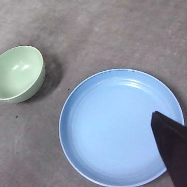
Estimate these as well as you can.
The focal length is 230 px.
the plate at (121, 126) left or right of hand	right
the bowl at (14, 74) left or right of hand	left
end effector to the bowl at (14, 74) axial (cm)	39.1
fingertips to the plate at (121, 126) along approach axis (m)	0.223
